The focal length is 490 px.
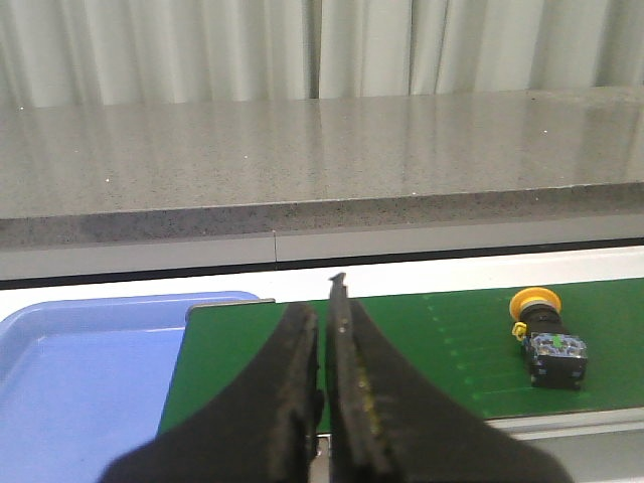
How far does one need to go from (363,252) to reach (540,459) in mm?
575

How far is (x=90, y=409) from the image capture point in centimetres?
42.9

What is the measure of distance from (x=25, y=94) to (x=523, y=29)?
1.106 meters

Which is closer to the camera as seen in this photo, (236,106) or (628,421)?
(628,421)

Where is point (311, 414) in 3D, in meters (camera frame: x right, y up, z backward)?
(-0.002, -0.034, -0.086)

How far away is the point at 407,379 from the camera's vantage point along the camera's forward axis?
0.262ft

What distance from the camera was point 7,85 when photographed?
108.1 cm

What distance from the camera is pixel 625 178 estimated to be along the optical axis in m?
0.614

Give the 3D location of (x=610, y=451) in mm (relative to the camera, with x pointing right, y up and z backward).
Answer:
(203, -164, -351)

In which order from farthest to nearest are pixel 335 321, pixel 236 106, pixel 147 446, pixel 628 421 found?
pixel 236 106 > pixel 628 421 > pixel 335 321 > pixel 147 446

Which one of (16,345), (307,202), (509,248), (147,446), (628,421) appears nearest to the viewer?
(147,446)

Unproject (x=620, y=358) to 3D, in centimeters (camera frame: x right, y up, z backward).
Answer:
(21.9, -10.3, -36.7)

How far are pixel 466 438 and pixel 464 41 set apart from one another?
1182 millimetres

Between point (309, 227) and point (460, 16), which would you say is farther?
point (460, 16)

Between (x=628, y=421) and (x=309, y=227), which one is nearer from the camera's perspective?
(x=628, y=421)

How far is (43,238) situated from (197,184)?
0.189 metres

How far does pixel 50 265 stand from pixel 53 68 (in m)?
0.650

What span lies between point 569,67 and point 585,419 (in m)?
1.062

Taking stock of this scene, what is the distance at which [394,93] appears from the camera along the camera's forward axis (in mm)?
1144

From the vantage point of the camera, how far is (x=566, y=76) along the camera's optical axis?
3.899 feet

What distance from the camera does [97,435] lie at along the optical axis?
1.324 ft

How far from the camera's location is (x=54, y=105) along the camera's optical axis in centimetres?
109.8

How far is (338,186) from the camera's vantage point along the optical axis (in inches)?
24.86
